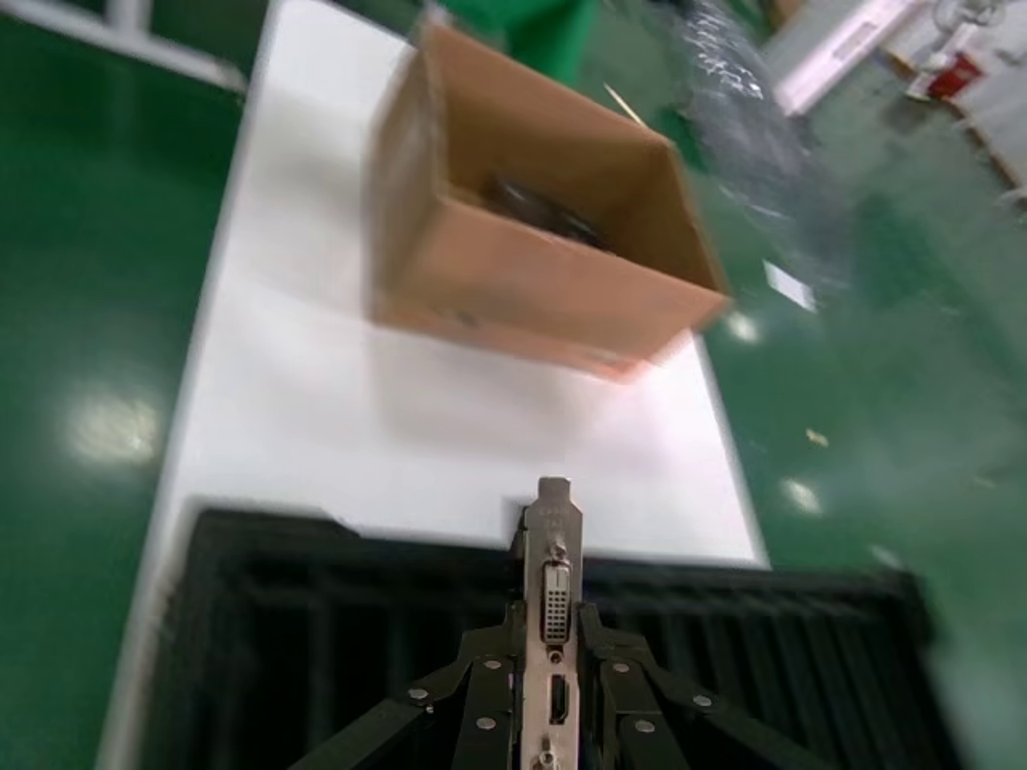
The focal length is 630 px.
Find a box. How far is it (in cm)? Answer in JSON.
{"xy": [466, 273], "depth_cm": 53.4}
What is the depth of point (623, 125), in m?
0.702
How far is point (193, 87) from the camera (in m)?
1.486
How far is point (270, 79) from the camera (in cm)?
67.5
